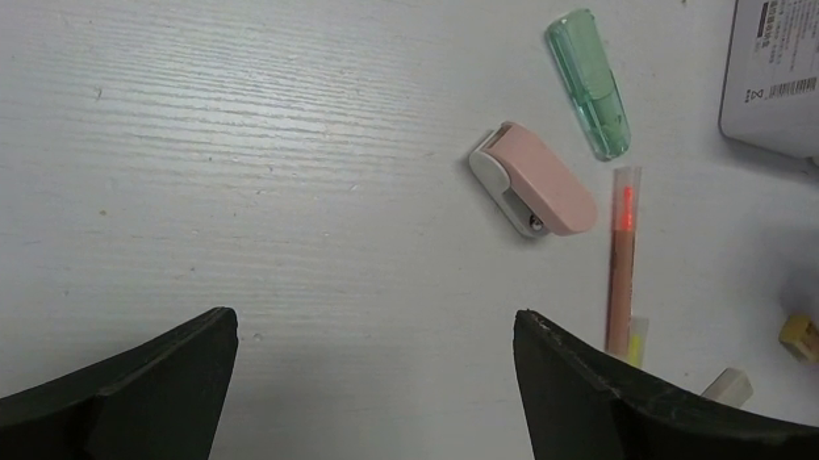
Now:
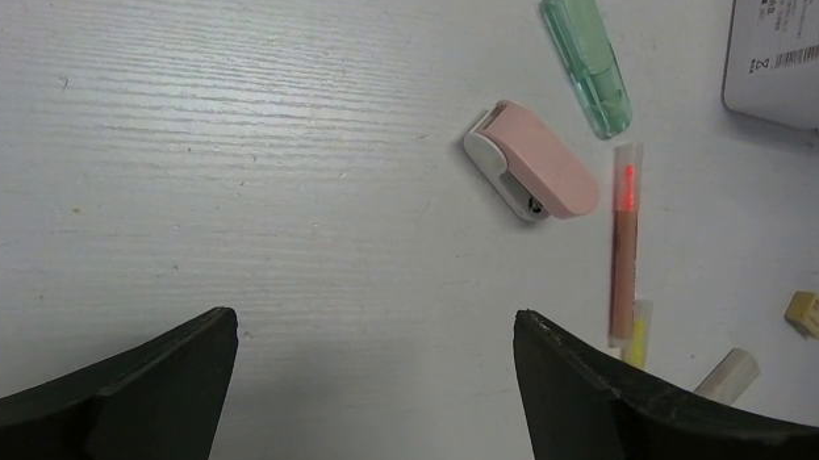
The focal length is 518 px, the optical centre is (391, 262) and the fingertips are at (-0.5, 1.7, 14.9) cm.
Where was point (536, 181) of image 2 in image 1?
[537, 199]
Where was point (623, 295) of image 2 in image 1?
[620, 310]
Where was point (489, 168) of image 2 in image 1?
[493, 186]
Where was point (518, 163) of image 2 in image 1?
[520, 181]
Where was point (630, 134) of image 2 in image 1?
[629, 157]
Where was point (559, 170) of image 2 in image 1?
[559, 189]
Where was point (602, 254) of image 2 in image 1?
[600, 271]
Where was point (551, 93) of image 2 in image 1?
[554, 116]
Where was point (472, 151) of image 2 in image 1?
[477, 169]
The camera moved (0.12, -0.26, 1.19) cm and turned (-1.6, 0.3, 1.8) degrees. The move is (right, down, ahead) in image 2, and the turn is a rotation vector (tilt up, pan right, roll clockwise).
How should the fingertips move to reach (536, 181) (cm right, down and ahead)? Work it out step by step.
Same point in image 1: (537, 199)
Lens distortion: small
With the camera's turn undone = (537, 199) rotated by (1.6, -0.3, -1.8) degrees = (532, 180)
Shift in x = 532 - 536 = -4 px, too small to triangulate
Depth ~ 24.2 cm
Right of the camera = (x - centre x) * depth / focal length = (536 - 391) * 24.2 / 518 = 6.8 cm
Down from the camera = (y - centre y) * depth / focal length = (181 - 262) * 24.2 / 518 = -3.8 cm
From the fingertips = (right, down, depth) - fingertips = (6.8, -3.8, 24.2) - (-0.5, 1.7, 14.9) = (7.3, -5.5, 9.3) cm
Between the fingers? no
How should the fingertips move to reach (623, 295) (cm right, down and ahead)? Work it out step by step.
Same point in image 1: (620, 310)
Lens distortion: small
With the camera's turn undone = (620, 310) rotated by (1.6, -0.3, -1.8) degrees = (617, 288)
Shift in y = 288 - 295 = -7 px, too small to triangulate
Depth ~ 30.2 cm
Right of the camera ~ 13.7 cm
Down from the camera ~ 1.9 cm
From the fingertips = (right, down, depth) - fingertips = (13.7, 1.9, 30.2) - (-0.5, 1.7, 14.9) = (14.2, 0.2, 15.3) cm
Between the fingers? no
